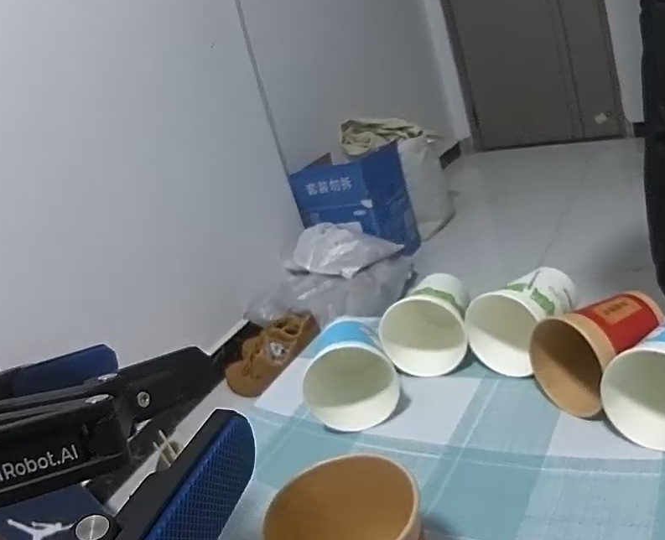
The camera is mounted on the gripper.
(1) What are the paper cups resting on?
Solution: A blue and white checked tablecloth.
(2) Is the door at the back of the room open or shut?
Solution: The door is shut.
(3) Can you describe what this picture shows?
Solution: A robot gripper is beside a table with a checked cloth, where several paper cups lie on their sides and a brown one sits in front, with a blue box, bags and brown shoes on the floor behind.
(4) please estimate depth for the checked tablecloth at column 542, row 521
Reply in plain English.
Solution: 24.6 cm or so.
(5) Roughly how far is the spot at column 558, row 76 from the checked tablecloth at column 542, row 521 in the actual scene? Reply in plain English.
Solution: They're about 253.3 cm apart.
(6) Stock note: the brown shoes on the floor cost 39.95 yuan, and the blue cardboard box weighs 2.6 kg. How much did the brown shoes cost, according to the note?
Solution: 39.95 yuan
